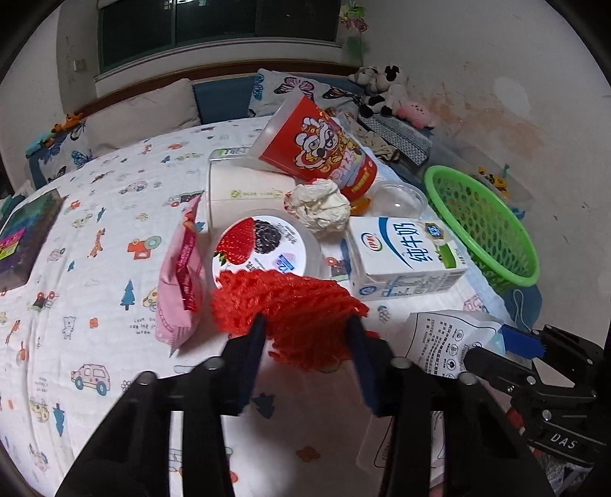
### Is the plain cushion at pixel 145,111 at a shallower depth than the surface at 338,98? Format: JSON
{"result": true}

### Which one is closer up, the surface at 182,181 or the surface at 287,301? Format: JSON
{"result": "surface at 287,301"}

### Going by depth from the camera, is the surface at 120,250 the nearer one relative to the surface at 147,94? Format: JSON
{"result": true}

